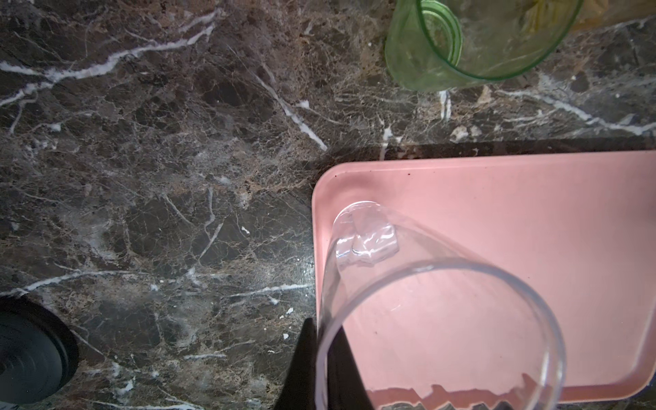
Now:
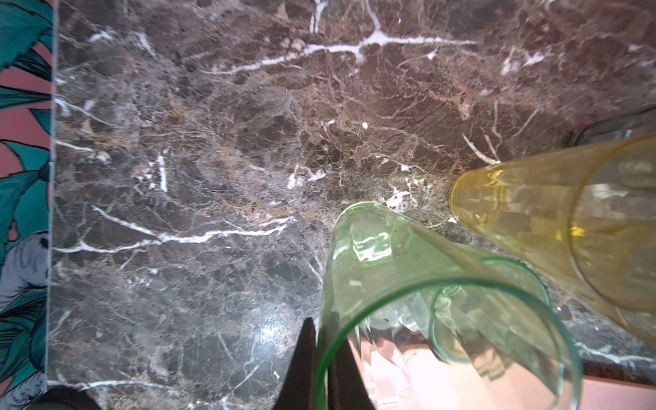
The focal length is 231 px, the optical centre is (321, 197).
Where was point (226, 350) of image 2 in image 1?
[179, 213]
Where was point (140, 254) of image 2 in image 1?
[30, 106]
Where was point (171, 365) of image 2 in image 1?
[117, 244]
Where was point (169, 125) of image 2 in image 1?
out of view
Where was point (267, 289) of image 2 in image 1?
[210, 123]
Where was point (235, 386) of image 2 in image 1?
[201, 254]
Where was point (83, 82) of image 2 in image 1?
out of view
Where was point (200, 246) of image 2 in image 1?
[106, 78]
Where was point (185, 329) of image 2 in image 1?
[120, 197]
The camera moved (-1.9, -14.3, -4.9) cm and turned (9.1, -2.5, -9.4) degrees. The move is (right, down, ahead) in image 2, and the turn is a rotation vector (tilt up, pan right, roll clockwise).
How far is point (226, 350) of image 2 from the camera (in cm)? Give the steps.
Same point in image 1: (179, 213)
Lens distortion: small, but non-square pixels can throw off triangulation
Depth ≈ 27.6 cm
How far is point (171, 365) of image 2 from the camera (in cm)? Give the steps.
Same point in image 1: (117, 244)
Lens distortion: small, but non-square pixels can throw off triangulation
Depth ≈ 28.1 cm
